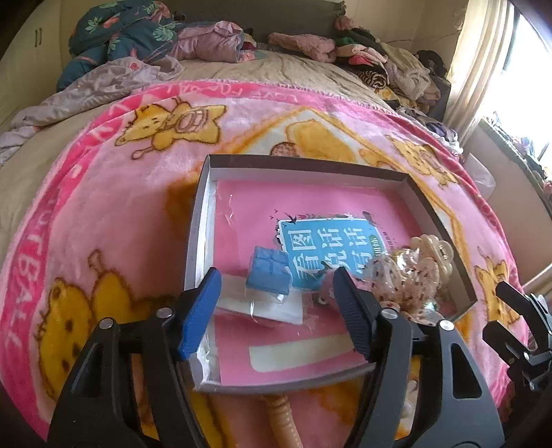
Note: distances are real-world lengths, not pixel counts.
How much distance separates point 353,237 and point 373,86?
57.79 inches

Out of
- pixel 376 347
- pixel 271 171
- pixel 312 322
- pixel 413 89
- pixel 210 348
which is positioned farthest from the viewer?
pixel 413 89

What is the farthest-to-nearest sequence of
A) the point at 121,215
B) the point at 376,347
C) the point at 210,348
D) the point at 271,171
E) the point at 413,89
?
the point at 413,89
the point at 271,171
the point at 121,215
the point at 210,348
the point at 376,347

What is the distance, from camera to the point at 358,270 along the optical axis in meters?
0.205

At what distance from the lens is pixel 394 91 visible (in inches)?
47.65

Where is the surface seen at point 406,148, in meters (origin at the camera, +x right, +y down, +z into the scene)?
(0.339, -0.184, 0.452)

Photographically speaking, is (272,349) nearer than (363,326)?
No

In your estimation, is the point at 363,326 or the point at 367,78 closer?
the point at 363,326

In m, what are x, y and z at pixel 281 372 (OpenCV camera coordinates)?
(0.005, 0.117, 0.133)

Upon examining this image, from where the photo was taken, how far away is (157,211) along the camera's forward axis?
20.8 cm

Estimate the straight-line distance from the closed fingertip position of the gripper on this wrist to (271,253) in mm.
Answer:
41

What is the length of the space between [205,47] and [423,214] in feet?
3.680

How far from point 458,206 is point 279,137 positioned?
1.331 feet

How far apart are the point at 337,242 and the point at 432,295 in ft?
0.377

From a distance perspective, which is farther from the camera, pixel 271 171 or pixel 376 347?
pixel 271 171

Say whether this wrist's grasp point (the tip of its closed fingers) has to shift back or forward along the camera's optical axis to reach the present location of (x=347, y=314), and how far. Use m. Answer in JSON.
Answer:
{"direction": "back", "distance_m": 0.040}

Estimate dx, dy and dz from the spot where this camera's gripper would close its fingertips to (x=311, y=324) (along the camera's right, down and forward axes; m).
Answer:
(0.031, 0.054, 0.033)

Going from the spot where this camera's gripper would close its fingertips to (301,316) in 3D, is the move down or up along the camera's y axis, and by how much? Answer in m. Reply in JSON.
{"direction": "down", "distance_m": 0.039}

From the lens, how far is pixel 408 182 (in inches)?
11.41

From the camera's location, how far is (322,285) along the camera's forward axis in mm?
170

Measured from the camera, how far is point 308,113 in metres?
0.437

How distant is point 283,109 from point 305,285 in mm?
389

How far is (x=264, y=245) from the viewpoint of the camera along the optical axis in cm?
20.7

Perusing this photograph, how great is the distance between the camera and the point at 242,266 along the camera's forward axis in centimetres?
18.9

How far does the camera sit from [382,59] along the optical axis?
1.080 metres

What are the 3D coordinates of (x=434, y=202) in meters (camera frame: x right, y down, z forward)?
(0.300, -0.033, 0.321)

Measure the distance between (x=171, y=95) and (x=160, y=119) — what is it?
0.113 meters
